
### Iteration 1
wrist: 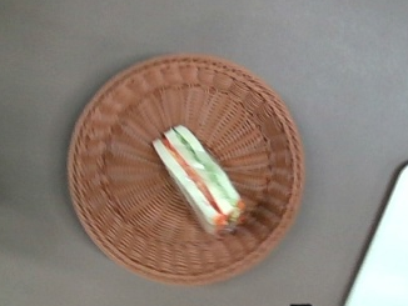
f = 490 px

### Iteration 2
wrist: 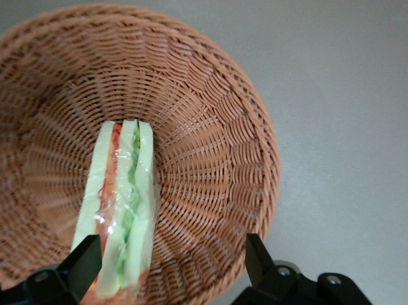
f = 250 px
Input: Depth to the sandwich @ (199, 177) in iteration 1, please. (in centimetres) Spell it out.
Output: Fifty-six centimetres
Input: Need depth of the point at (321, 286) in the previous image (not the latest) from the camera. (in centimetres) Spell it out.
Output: Seventy centimetres
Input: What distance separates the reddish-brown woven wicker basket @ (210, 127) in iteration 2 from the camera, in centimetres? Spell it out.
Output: Twenty-five centimetres
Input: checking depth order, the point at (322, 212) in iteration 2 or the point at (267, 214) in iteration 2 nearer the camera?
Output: The point at (267, 214) in iteration 2
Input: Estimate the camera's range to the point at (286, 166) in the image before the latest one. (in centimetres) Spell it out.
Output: Sixty-three centimetres
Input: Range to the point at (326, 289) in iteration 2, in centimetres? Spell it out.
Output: Nine centimetres
